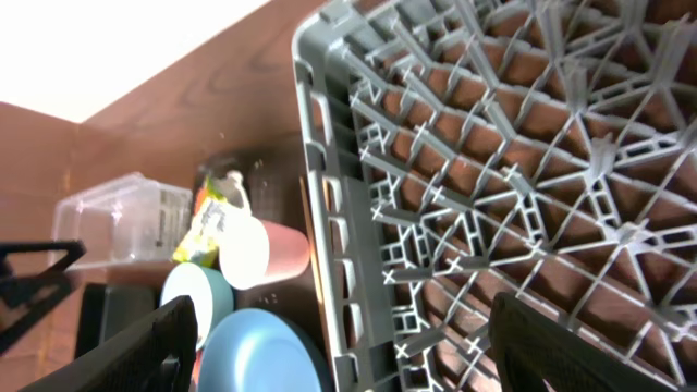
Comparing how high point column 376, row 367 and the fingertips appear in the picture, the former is lower.
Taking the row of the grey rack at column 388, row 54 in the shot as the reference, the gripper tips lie below it.
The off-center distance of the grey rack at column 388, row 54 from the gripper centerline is 4.7 cm right.
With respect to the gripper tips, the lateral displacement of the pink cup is 8.4 cm left.
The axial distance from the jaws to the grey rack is 36.1 cm.
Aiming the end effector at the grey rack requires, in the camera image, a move up.
